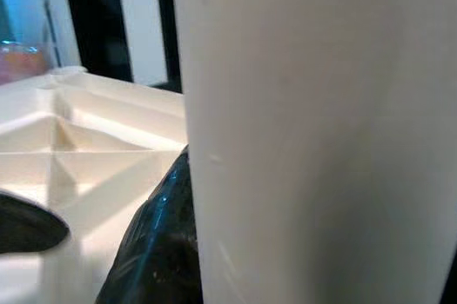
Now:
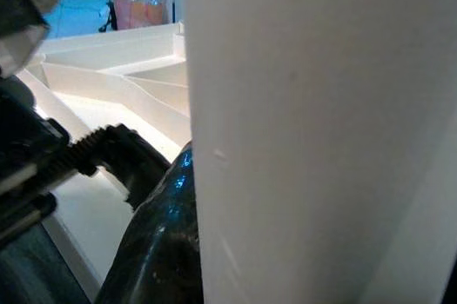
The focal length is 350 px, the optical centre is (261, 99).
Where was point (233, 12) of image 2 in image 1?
moved
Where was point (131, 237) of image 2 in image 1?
on the gripper
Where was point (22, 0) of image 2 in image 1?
out of view
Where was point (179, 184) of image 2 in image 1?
on the gripper
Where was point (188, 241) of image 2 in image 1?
on the gripper
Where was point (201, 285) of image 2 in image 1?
on the gripper
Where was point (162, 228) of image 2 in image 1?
on the gripper
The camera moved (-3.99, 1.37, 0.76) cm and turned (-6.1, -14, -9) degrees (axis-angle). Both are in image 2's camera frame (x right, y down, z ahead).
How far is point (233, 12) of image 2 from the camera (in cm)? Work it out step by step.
In image 1: it moved, so can't triangulate
Depth by eye ≈ 4.4 cm
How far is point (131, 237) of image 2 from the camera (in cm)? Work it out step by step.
In image 1: it moves with the camera, so can't triangulate
Depth by eye ≈ 6.0 cm
